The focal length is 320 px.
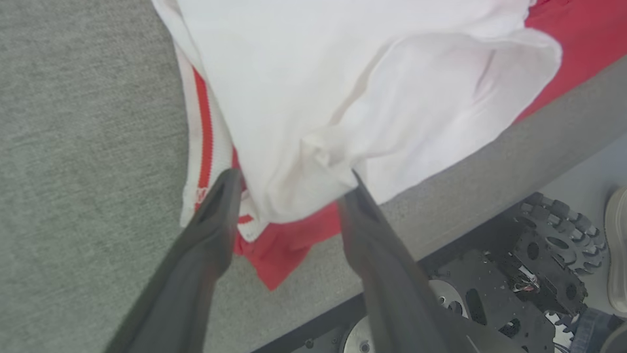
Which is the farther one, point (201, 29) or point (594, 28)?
point (594, 28)

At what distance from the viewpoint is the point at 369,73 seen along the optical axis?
4.75 inches

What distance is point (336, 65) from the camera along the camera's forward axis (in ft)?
0.395

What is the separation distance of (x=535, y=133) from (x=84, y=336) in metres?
0.250

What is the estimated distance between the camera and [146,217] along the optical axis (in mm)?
117

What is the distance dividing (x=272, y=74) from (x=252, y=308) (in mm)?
98

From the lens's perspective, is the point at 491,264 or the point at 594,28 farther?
the point at 491,264

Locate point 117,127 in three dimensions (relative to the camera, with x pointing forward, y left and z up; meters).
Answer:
(0.110, 0.069, 0.017)

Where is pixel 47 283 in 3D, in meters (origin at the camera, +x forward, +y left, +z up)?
(0.107, 0.091, -0.037)

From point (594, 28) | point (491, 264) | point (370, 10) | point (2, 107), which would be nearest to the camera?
point (2, 107)

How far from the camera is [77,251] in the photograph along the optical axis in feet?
0.360

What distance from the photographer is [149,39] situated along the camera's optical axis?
110mm

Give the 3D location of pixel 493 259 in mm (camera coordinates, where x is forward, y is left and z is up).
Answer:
(482, -263, -120)

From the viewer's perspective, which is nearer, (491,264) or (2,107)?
(2,107)

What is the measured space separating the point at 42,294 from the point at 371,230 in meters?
0.114

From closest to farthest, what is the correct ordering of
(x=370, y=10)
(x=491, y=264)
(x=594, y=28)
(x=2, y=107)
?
1. (x=2, y=107)
2. (x=370, y=10)
3. (x=594, y=28)
4. (x=491, y=264)

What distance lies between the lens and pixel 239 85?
4.51 inches

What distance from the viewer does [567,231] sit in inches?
18.26

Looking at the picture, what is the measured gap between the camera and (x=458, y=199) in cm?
18.4

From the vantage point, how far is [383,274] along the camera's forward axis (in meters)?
0.074

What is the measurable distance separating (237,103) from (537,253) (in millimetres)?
515

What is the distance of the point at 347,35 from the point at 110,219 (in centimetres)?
11.1
